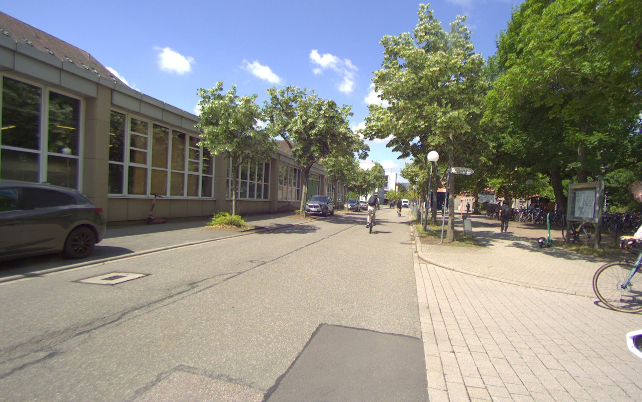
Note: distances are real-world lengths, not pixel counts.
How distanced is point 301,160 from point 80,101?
1115 centimetres

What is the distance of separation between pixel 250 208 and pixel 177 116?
30.3ft

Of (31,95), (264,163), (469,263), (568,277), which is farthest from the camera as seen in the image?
(264,163)

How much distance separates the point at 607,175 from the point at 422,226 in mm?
36798

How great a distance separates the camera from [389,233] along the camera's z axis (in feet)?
45.0

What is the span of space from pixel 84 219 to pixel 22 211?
1400 mm

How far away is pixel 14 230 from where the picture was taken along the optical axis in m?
5.68

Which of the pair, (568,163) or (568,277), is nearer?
(568,277)

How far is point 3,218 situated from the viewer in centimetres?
539

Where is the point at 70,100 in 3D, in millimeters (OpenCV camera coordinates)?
(-8607, -3365, 11204)

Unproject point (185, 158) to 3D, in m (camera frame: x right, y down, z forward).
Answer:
(-6.72, -2.10, 16.00)

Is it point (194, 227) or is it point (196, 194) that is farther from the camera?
point (196, 194)

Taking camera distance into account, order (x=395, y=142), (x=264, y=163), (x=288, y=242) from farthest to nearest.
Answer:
(x=264, y=163) > (x=395, y=142) > (x=288, y=242)

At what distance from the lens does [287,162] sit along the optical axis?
97.3ft

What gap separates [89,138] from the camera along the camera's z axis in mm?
10796

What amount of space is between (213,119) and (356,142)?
10.4m

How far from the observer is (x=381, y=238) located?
39.1 feet

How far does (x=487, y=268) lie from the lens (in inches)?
280

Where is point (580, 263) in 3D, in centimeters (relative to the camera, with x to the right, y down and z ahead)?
(617, 138, 790)

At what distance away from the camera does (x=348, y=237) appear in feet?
37.5

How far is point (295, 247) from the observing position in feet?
28.6

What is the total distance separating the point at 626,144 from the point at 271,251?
16.2 metres

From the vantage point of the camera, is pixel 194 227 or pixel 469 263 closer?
pixel 469 263
